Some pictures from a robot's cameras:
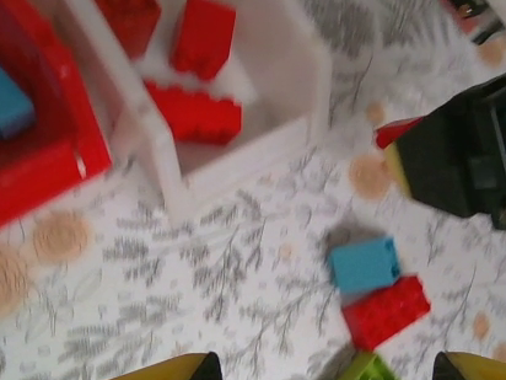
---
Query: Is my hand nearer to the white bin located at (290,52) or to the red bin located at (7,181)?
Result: The red bin.
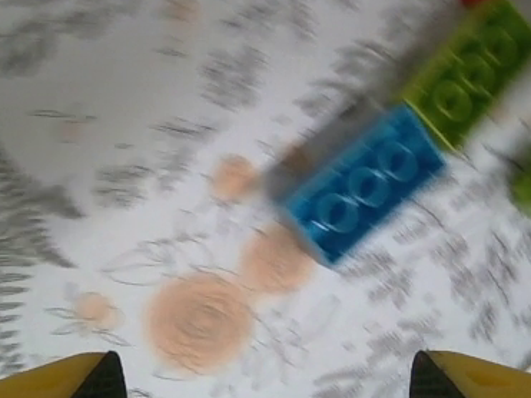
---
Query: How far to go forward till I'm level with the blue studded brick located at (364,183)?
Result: Close to 125 mm.
